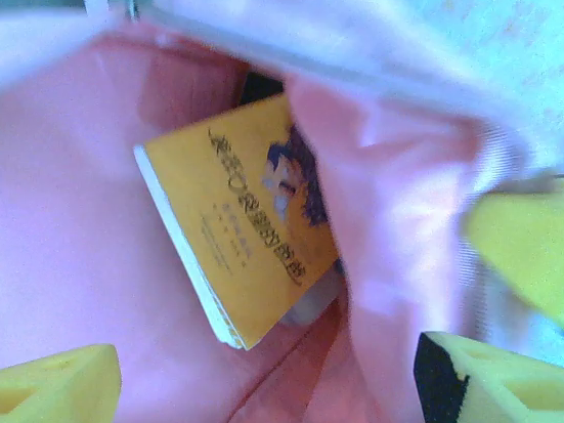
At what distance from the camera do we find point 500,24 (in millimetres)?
526

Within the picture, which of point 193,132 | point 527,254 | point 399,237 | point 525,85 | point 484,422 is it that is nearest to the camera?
point 484,422

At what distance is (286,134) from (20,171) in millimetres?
192

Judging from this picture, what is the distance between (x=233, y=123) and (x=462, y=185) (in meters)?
0.195

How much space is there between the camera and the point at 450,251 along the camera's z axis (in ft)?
0.442

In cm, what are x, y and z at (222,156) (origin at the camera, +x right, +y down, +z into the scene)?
(-4.2, -3.9, 27.9)

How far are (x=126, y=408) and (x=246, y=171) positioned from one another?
0.187 meters

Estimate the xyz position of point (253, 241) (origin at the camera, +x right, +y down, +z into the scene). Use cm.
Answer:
(-2.1, 2.1, 28.8)

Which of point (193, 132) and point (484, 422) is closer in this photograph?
point (484, 422)

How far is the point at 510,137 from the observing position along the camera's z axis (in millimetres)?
114

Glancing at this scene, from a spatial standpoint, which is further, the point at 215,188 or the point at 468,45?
the point at 468,45

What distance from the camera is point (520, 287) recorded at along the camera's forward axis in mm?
115

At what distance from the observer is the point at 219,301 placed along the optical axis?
0.263 meters

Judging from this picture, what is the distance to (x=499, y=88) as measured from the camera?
1.768 feet

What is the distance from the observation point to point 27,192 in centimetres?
25.9

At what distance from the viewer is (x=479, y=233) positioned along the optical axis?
0.405 ft

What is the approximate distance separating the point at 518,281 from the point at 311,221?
220 mm

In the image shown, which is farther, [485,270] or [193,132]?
[193,132]

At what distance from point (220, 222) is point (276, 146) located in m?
0.082

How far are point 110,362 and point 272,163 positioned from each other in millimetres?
239

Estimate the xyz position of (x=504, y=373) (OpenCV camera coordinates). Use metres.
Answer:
(0.038, 0.028, 0.070)

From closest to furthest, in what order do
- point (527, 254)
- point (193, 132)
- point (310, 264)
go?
1. point (527, 254)
2. point (193, 132)
3. point (310, 264)

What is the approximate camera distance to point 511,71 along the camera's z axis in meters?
0.527
